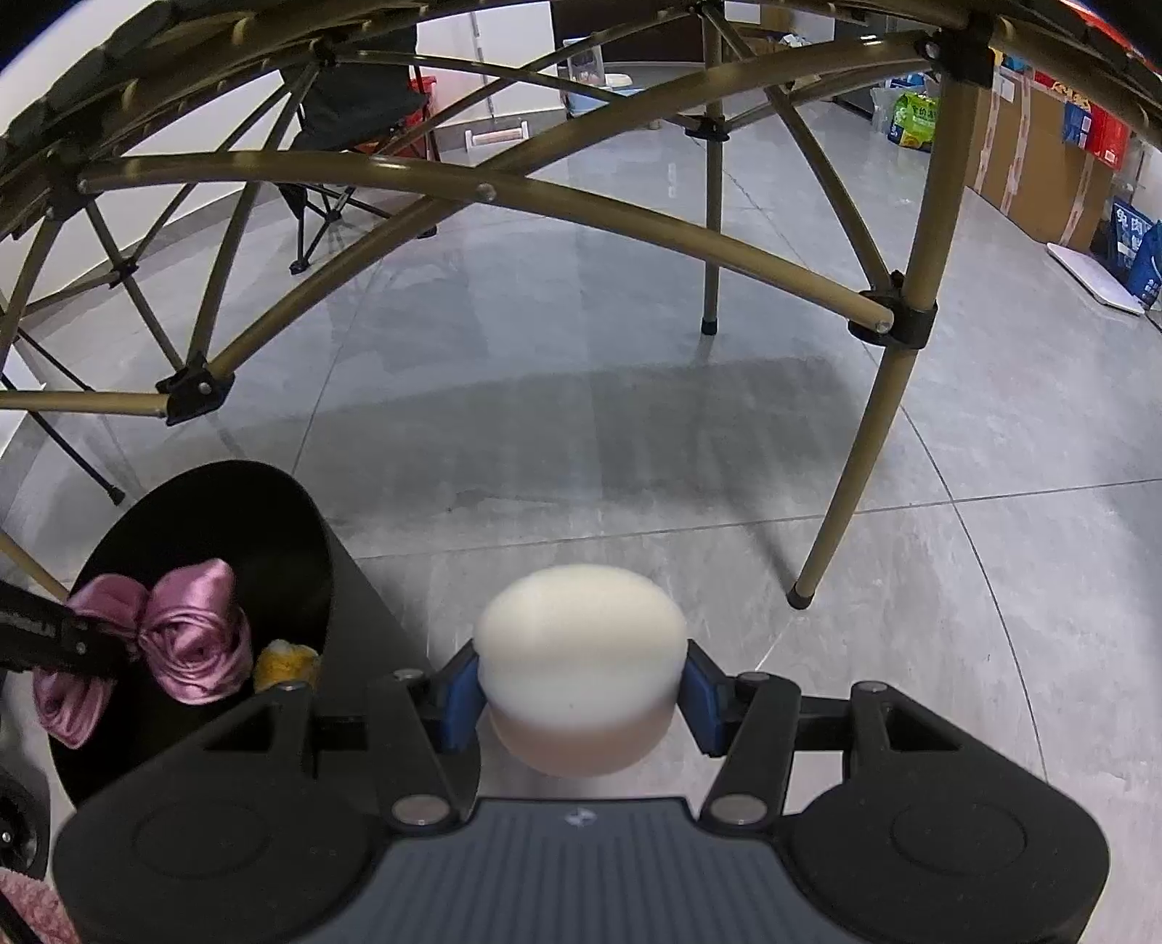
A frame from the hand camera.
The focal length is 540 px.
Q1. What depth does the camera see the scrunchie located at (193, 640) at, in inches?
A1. About 6.7 inches.

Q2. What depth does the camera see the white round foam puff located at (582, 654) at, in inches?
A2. About 4.6 inches.

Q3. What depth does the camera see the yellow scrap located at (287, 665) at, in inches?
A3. About 13.9 inches.

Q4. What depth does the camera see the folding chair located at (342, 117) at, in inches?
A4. About 36.6 inches.

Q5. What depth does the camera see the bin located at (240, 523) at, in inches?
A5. About 11.4 inches.

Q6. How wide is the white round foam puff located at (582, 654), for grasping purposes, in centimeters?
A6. About 4.8 centimeters.

